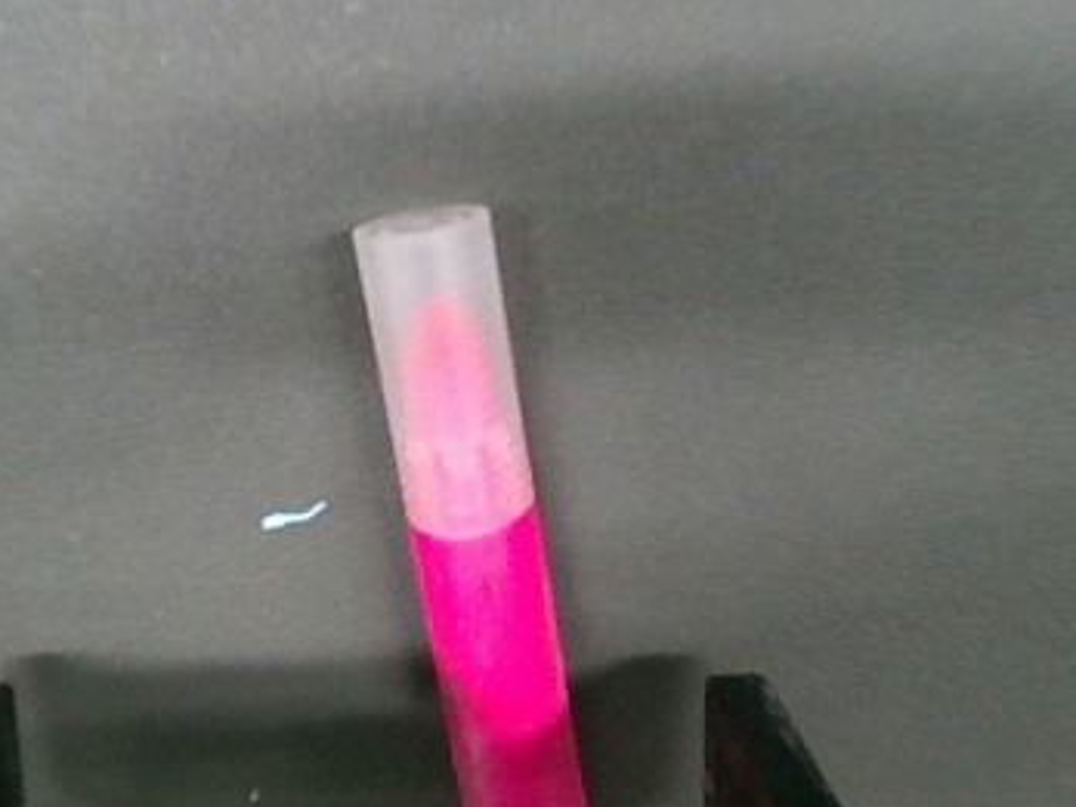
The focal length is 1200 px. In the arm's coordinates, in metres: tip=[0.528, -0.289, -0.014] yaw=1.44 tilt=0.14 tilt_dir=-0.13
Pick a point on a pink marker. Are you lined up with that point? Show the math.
Pink marker: pixel (428, 276)
Where the gripper would land: (367, 760)
Offset right in the image ≈ 0.010 m
Offset up in the image ≈ 0.070 m
Image right, in the arm's axes = (cos(yaw), sin(yaw)) = (cos(1.44), sin(1.44)) = (0.130, 0.991)
Image up, in the arm's axes = (-sin(yaw), cos(yaw)) = (-0.991, 0.130)
Move = offset right × image right + offset up × image up = 0.010 × (0.130, 0.991) + 0.070 × (-0.991, 0.130) = (-0.068, 0.019) m
New position = tip + move = (0.528, -0.289) + (-0.068, 0.019) = (0.460, -0.270) m
Length of the move = √((-0.068)² + 0.019²) = 0.071 m
Lined up (within 0.02 m)? 0.071 ≥ 0.02, so no
